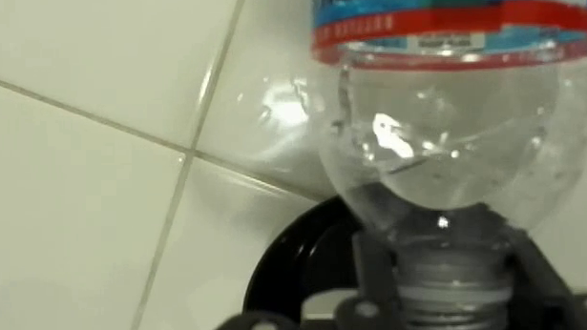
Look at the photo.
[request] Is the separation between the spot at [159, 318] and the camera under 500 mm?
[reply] yes
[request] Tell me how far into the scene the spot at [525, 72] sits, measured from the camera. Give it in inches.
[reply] 5.4 in
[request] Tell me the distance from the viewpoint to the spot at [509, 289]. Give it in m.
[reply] 0.152 m
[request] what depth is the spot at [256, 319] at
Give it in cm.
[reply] 12.0 cm
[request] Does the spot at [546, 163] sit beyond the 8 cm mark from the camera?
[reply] yes
